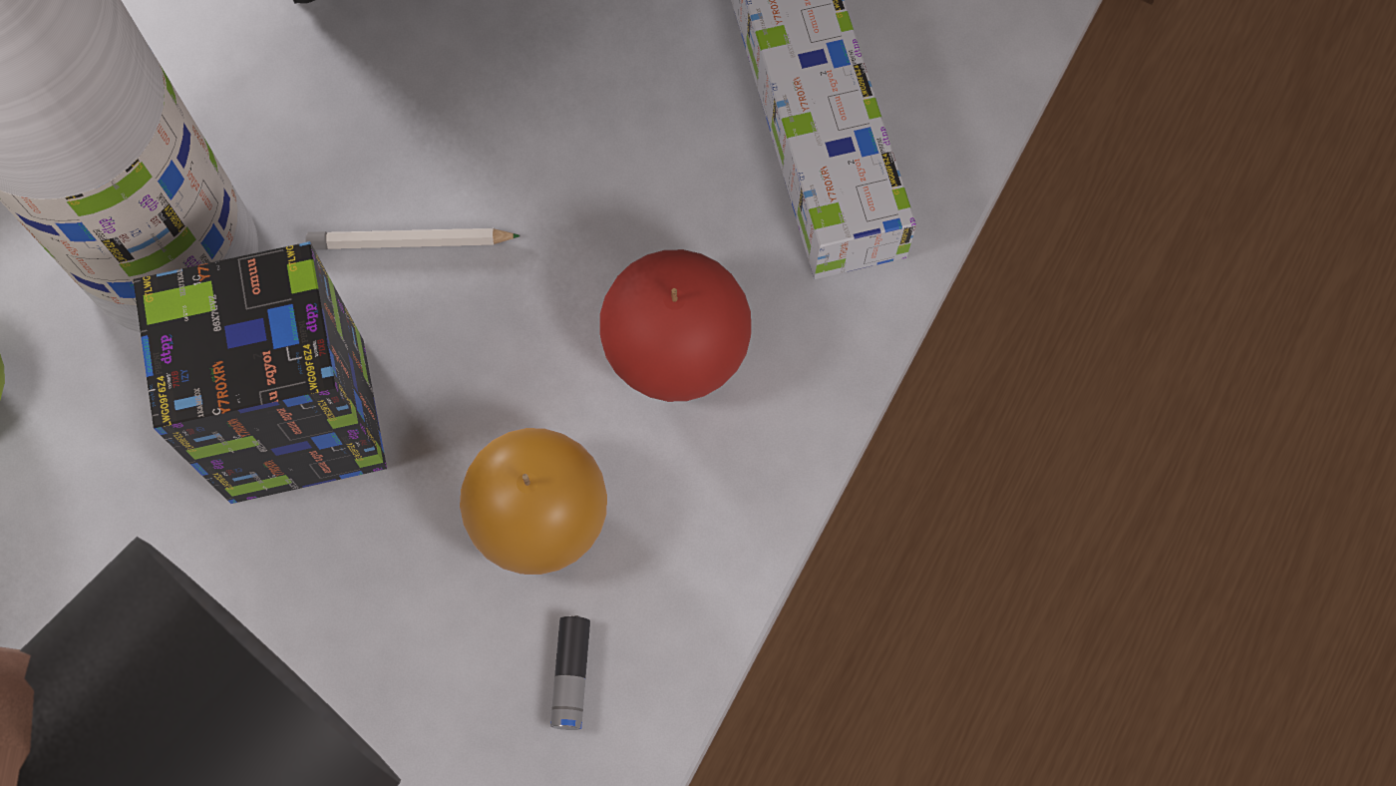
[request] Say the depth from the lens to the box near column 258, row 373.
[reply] 683 mm
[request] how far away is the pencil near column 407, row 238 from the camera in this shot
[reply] 825 mm
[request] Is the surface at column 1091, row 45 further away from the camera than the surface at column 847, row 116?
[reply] Yes
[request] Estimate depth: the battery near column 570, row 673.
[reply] 749 mm
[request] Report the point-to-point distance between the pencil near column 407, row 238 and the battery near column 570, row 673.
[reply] 235 mm
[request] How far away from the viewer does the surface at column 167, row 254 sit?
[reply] 745 mm
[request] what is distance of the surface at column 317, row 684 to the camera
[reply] 762 mm
